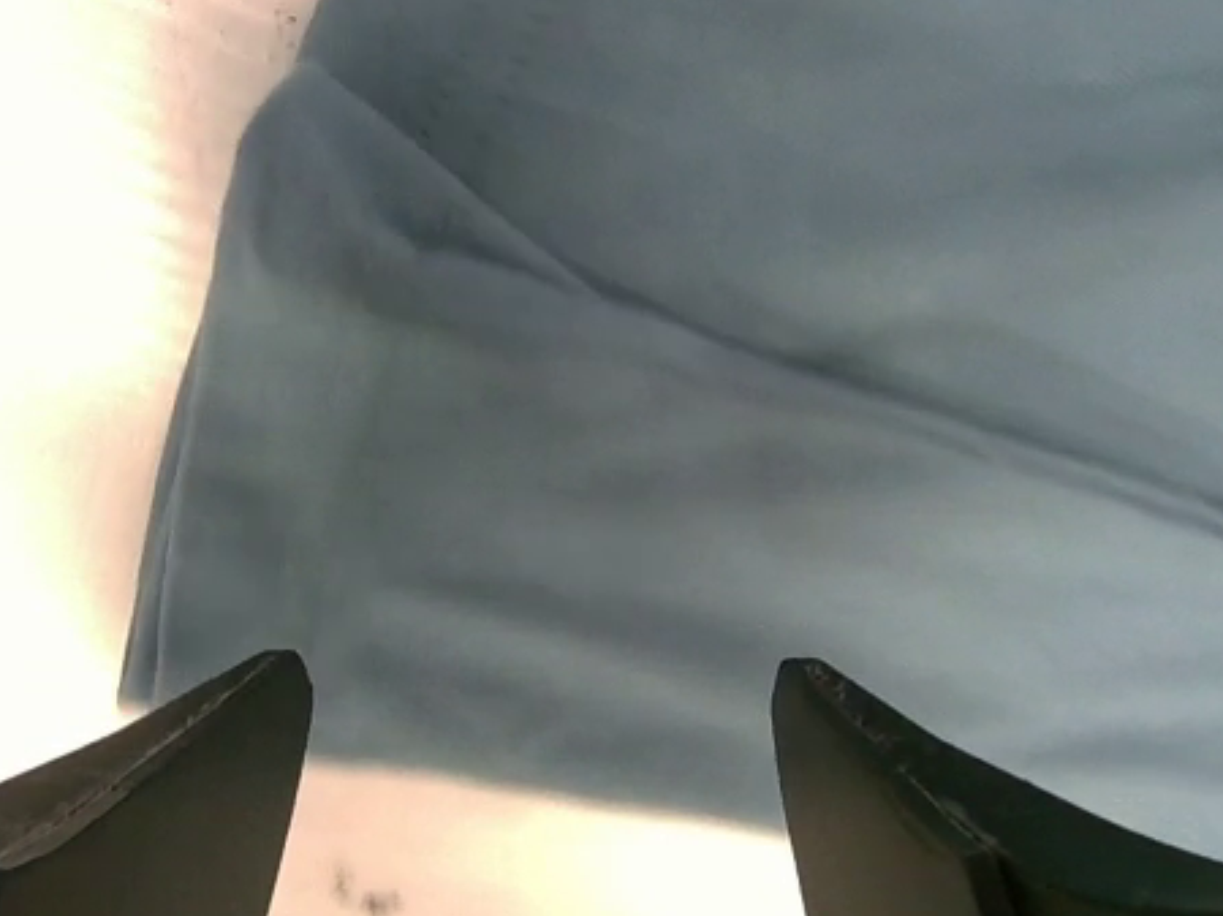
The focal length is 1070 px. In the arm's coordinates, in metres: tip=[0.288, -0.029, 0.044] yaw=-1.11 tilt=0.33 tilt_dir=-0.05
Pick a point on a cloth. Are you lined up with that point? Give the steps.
Cloth: pixel (925, 289)
Spot straight below the gripper: (516, 563)
Offset right in the image ≈ 0.061 m
Offset up in the image ≈ 0.044 m
Image right, in the arm's axes = (cos(yaw), sin(yaw)) = (cos(-1.11), sin(-1.11)) = (0.445, -0.896)
Image up, in the arm's axes = (-sin(yaw), cos(yaw)) = (0.896, 0.445)
Move = offset right * image right + offset up * image up = 0.061 * (0.445, -0.896) + 0.044 * (0.896, 0.445) = (0.067, -0.035) m
New position = tip + move = (0.288, -0.029) + (0.067, -0.035) = (0.355, -0.064) m
Length of the move = sqrt(0.067^2 + (-0.035)^2) = 0.076 m
Lined up (within 0.02 m)? 0.076 >= 0.02, so no
